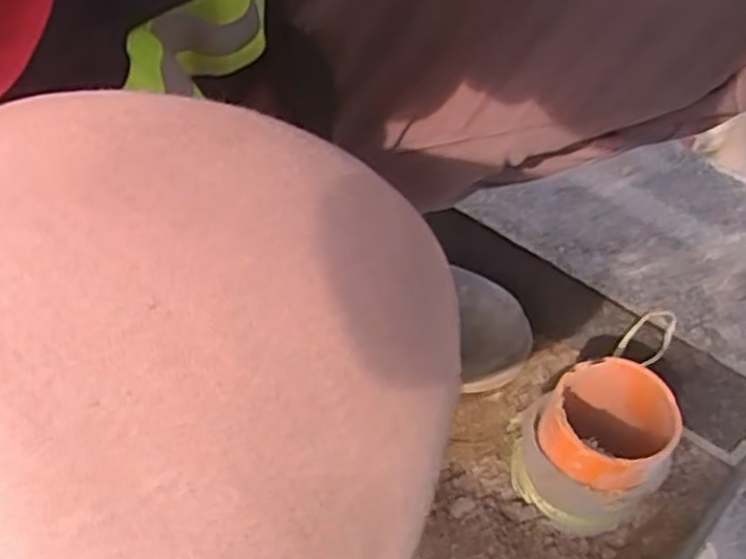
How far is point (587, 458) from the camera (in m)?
0.492
